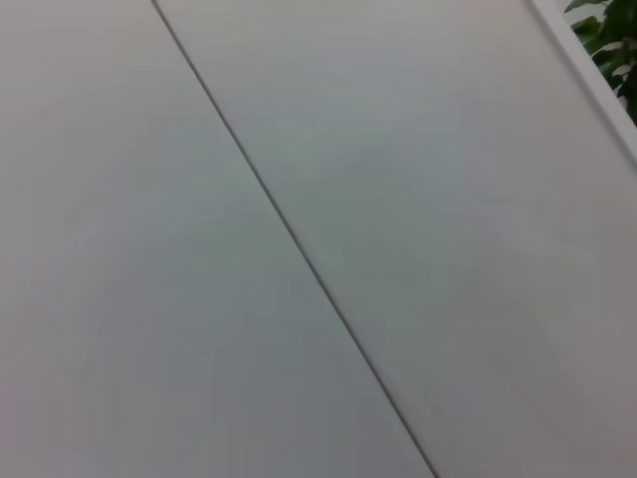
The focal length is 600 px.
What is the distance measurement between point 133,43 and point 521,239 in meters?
0.415

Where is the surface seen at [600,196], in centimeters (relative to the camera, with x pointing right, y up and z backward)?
(31.5, 5.0, -69.7)

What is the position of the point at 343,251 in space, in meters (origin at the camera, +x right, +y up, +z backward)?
(0.017, -0.010, -0.536)

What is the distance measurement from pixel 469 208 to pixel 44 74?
0.401m

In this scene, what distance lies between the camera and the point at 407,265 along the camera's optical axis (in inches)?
22.01

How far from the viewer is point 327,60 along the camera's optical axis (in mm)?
595

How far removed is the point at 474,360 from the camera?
556 mm

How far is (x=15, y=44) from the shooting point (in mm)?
471

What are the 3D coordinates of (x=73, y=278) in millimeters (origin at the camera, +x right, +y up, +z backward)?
(-181, -27, -435)

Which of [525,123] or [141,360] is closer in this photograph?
[141,360]

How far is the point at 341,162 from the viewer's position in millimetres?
565

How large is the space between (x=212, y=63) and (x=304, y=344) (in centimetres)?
26.1

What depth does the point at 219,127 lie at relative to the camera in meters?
0.522

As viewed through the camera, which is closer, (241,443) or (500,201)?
(241,443)

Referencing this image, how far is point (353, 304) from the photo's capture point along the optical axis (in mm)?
524

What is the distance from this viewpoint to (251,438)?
1.479ft

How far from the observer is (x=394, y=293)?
1.785 feet

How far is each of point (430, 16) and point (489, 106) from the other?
0.391 feet

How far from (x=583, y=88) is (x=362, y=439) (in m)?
0.553

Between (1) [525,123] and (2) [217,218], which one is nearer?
(2) [217,218]

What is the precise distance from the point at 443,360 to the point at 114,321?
0.929 feet
